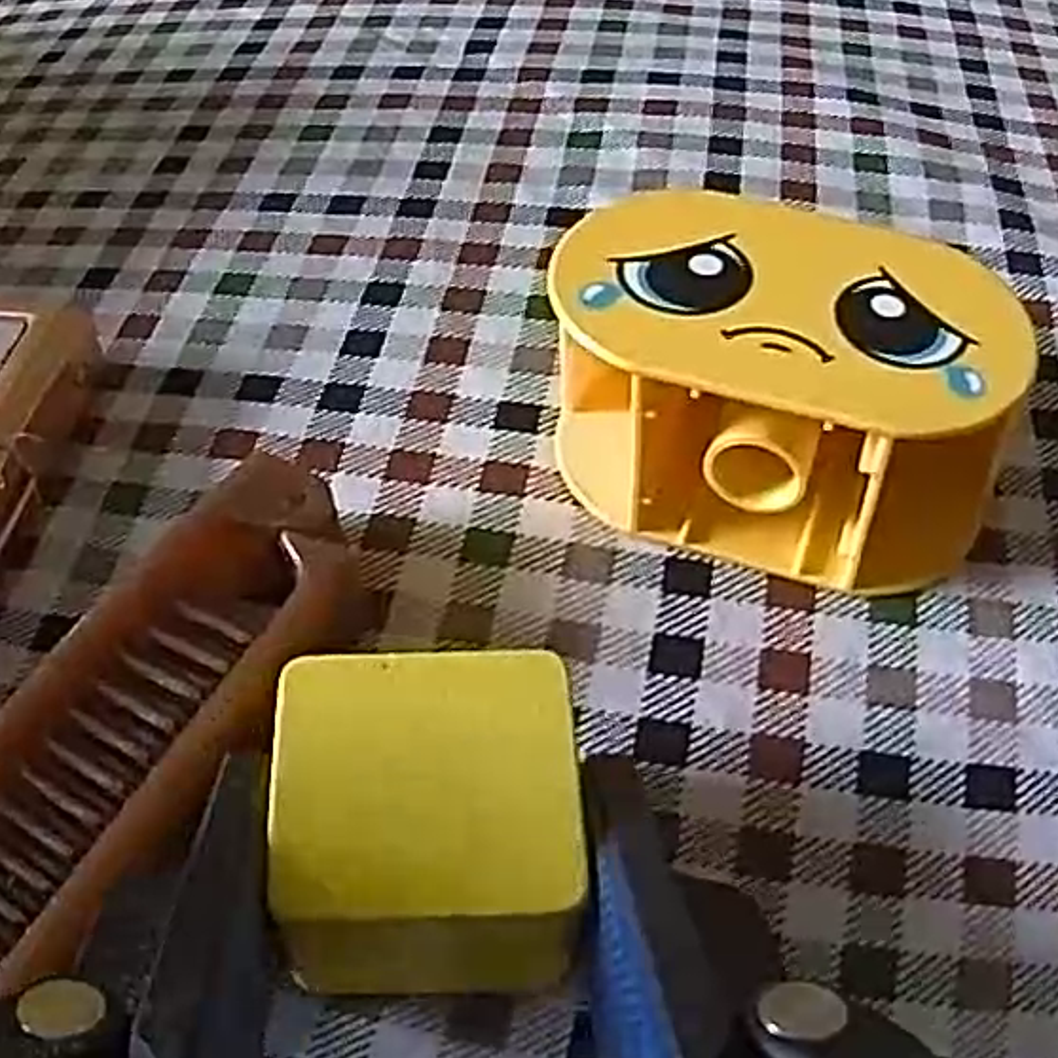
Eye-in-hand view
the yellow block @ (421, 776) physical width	29 millimetres.
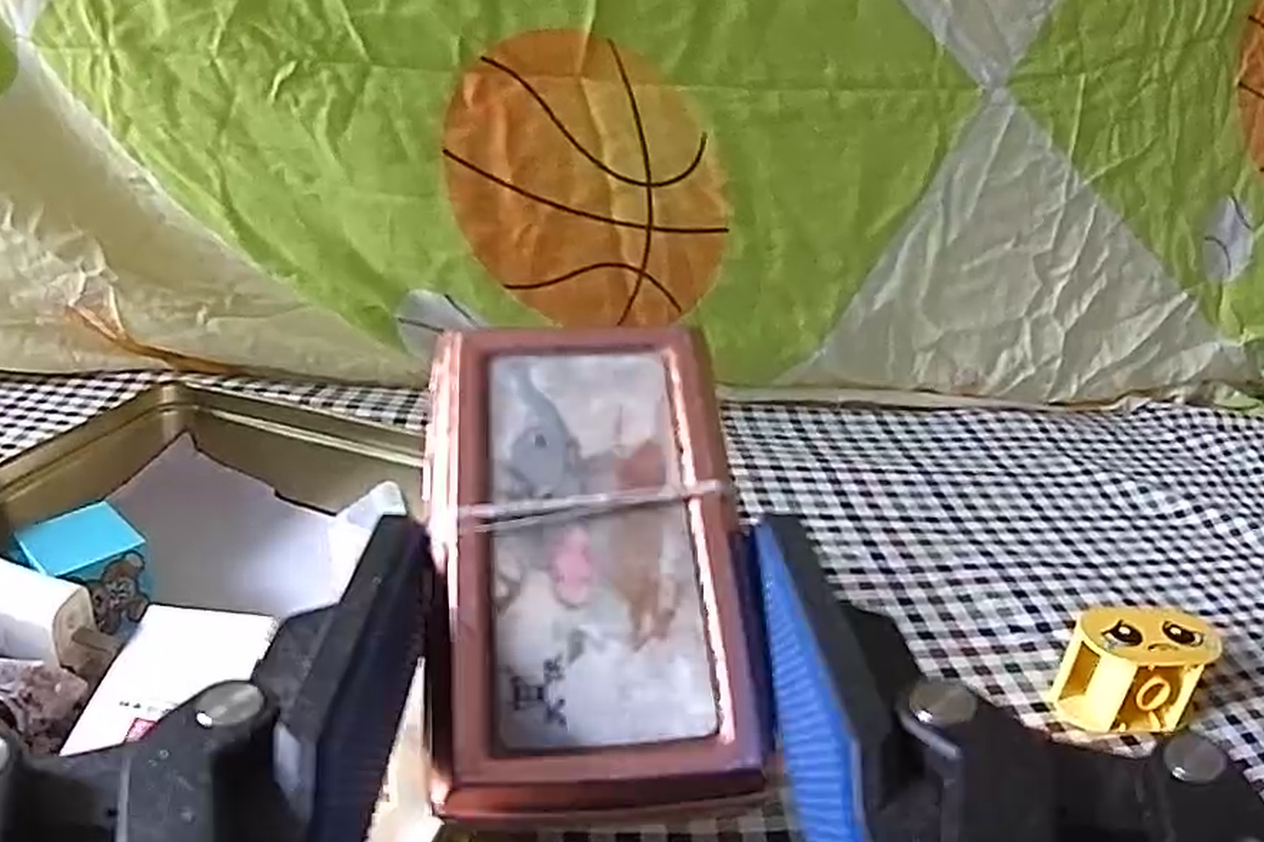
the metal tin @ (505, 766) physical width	38 millimetres.
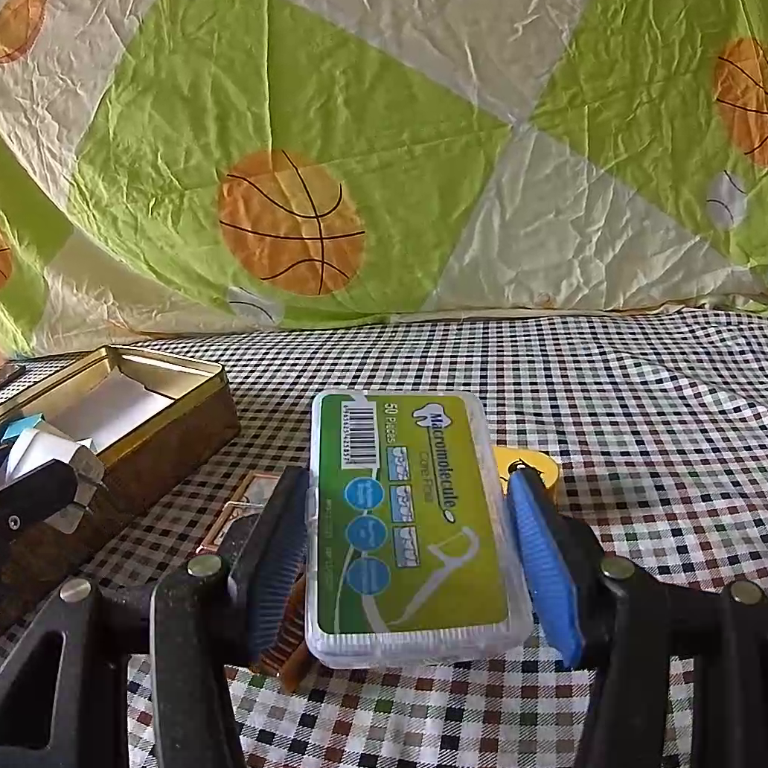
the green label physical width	41 millimetres.
